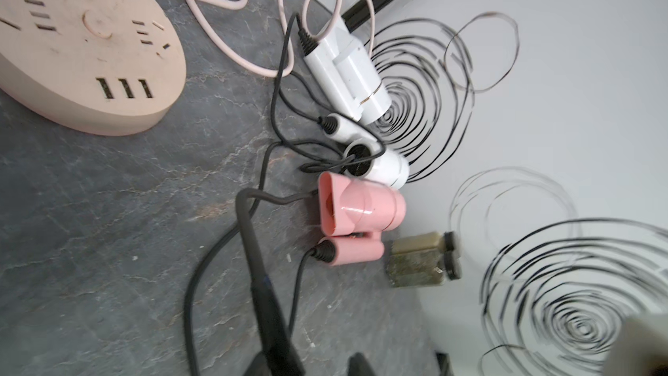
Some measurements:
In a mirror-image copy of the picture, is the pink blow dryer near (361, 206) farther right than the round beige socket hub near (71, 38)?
no
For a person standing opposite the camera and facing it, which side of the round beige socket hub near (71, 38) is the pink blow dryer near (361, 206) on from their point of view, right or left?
left
